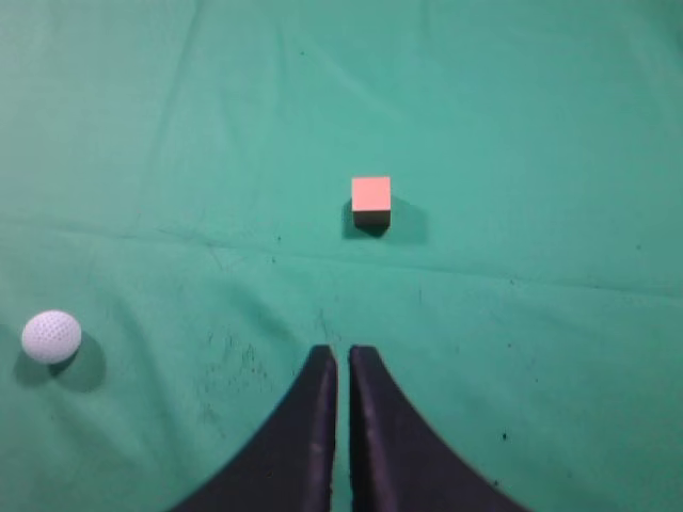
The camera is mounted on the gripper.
**How much jaw opening does the cube block require? I need it in mm. A rough figure will do.**
About 30 mm

